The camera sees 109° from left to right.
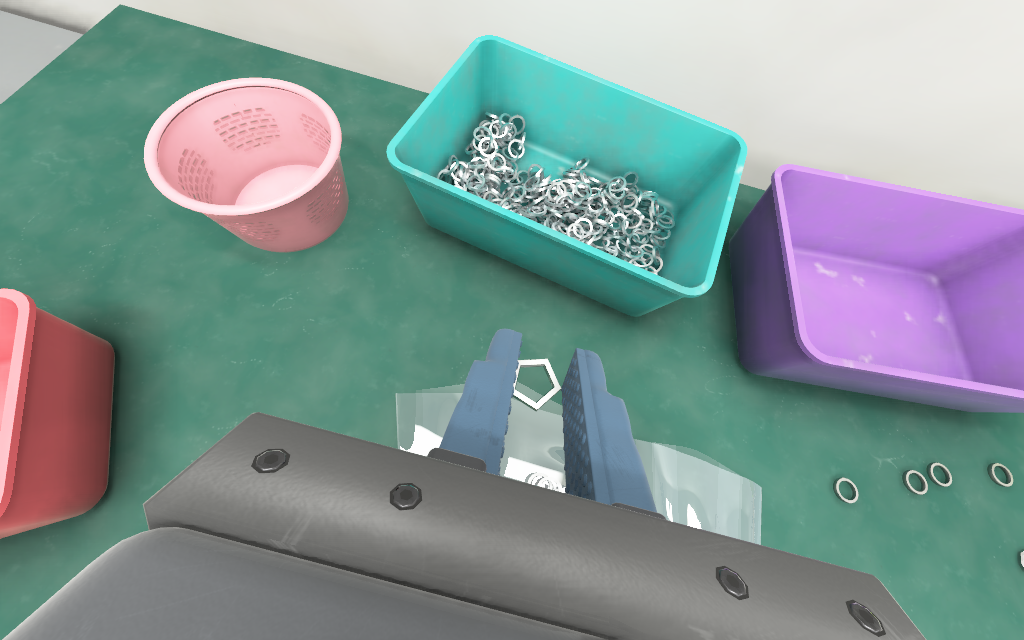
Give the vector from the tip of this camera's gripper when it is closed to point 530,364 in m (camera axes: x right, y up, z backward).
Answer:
(-0.005, -0.002, -0.003)

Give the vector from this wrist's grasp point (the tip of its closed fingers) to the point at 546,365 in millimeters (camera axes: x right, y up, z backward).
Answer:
(2, -2, -3)

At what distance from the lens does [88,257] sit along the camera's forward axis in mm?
325

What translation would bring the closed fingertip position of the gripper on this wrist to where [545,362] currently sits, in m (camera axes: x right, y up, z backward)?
(0.001, -0.001, -0.003)

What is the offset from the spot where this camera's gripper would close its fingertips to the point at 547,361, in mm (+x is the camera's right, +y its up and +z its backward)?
(2, -1, -4)

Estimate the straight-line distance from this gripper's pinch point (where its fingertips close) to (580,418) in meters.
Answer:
0.04

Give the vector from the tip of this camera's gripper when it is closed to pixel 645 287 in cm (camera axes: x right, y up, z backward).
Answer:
(9.1, 4.2, -13.7)

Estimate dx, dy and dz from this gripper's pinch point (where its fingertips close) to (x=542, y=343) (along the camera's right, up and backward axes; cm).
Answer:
(1.5, -0.5, -18.6)

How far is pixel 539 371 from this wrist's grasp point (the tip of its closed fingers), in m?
0.18

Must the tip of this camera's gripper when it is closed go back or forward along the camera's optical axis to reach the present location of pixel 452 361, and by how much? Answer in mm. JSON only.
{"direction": "forward", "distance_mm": 171}

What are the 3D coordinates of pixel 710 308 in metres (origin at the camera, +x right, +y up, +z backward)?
(0.197, 0.011, -0.368)

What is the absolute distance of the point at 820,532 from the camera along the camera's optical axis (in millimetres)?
300

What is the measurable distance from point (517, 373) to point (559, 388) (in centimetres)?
1.8

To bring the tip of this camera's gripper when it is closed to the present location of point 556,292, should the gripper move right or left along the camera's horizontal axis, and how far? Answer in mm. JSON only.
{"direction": "right", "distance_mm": 30}

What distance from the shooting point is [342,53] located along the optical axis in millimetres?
512

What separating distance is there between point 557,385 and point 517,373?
0.02 metres

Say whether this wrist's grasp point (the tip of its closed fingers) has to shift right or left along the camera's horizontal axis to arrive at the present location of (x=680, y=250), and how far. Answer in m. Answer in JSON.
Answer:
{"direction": "right", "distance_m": 0.144}

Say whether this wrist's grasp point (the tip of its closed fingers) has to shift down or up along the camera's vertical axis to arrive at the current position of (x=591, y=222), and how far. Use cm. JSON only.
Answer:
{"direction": "up", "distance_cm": 11.5}

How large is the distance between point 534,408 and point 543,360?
20 mm

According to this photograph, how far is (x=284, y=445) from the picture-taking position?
5.8 cm
